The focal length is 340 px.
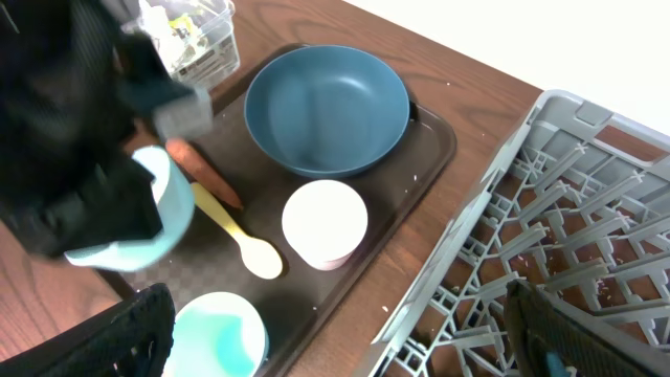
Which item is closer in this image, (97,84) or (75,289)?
(97,84)

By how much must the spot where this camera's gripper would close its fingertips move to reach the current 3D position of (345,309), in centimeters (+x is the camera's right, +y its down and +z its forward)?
(1.5, 9.2, 25.6)

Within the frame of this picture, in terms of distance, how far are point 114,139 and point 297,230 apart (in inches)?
6.18

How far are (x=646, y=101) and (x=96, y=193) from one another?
581 millimetres

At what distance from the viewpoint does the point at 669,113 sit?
1.368 ft

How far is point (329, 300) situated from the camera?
35.2cm

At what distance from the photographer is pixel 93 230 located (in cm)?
18.9

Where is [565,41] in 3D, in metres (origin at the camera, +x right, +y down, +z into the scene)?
(0.296, -0.184, 0.426)

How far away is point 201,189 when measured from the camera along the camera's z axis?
39.9 cm

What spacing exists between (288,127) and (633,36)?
0.416 metres

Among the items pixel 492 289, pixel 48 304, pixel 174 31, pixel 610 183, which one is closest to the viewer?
pixel 492 289

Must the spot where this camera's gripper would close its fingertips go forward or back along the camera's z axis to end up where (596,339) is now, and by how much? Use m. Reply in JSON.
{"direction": "back", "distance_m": 0.031}

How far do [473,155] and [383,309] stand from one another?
0.228m

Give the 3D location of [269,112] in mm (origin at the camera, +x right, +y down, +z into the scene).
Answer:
(-82, -98, 451)

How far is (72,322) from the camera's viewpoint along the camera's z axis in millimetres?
345

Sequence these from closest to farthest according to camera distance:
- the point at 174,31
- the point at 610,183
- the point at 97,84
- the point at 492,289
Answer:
1. the point at 97,84
2. the point at 492,289
3. the point at 610,183
4. the point at 174,31

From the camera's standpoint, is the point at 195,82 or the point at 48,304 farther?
the point at 195,82

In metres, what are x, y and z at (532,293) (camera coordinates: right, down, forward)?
(0.050, 0.027, 0.084)

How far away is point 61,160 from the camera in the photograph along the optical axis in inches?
6.83

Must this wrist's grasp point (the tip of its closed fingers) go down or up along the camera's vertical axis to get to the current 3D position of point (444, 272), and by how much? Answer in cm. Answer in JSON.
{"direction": "down", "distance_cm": 3.3}

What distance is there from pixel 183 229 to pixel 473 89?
16.71 inches

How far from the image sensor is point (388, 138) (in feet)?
1.373

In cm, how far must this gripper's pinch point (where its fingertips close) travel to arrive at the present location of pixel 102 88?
15.7

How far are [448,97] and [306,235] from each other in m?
0.312

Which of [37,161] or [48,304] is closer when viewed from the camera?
[37,161]

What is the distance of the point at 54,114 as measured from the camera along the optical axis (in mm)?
165

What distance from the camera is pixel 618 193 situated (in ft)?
1.216
